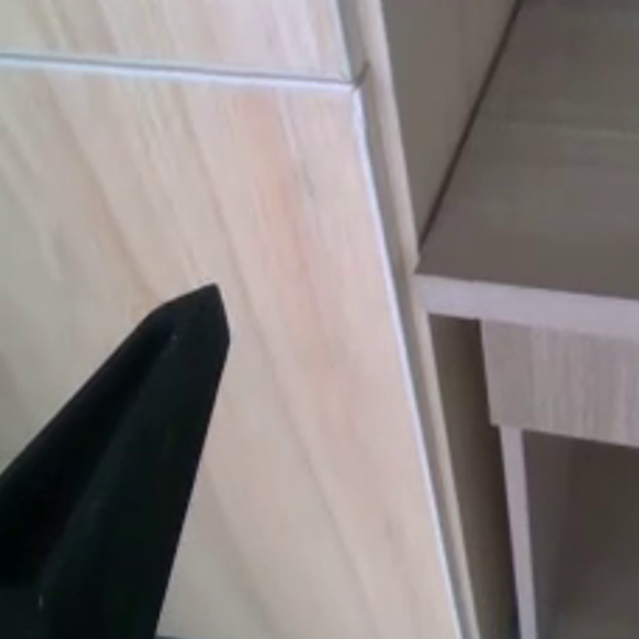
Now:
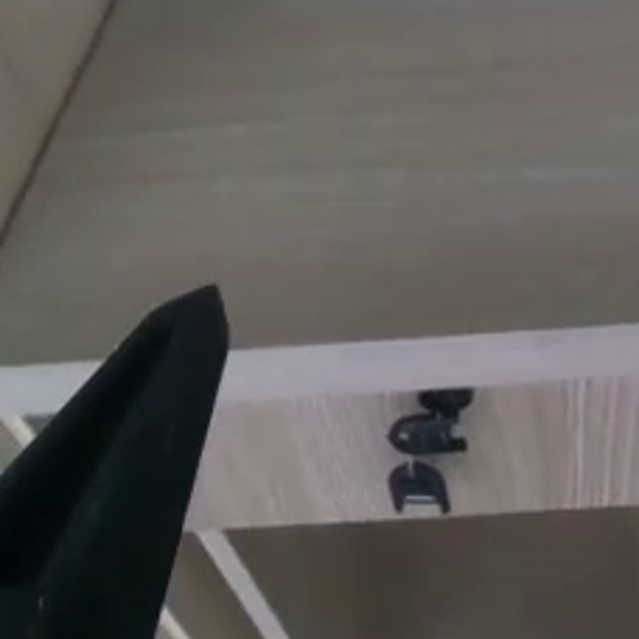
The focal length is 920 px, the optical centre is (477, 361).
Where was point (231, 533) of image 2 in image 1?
[526, 434]
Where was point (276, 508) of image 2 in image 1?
[583, 421]
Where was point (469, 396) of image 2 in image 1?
out of view
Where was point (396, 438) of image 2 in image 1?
out of view
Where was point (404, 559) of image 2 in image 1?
[597, 505]
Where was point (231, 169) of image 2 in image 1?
[613, 165]
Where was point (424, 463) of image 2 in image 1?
out of view
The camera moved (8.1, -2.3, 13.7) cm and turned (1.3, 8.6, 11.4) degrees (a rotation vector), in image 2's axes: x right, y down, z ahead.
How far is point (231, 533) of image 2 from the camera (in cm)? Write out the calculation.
Same point in image 1: (526, 434)
Lens distortion: small
Corrected for the turn = (526, 434) rotated by (-1.3, -8.6, -11.4) degrees = (404, 458)
Parallax in x = 404 - 231 = 173 px
Pixels from centre = 404 - 477 = -73 px
Depth = (focal length * move right - pixels from centre * move ahead) / parallax = (920 * 8.1 - (-73) * 13.7) / 173 = (7452 - (-1000.1)) / 173 = 8452.1 / 173 = 48.9 cm
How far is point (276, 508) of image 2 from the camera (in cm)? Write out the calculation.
Same point in image 1: (583, 421)
Lens distortion: small
Corrected for the turn = (583, 421) rotated by (-1.3, -8.6, -11.4) degrees = (457, 433)
Parallax in x = 457 - 276 = 181 px
Pixels from centre = 457 - 477 = -20 px
Depth = (focal length * move right - pixels from centre * move ahead) / parallax = (920 * 8.1 - (-20) * 13.7) / 181 = (7452 - (-274)) / 181 = 7726 / 181 = 42.7 cm
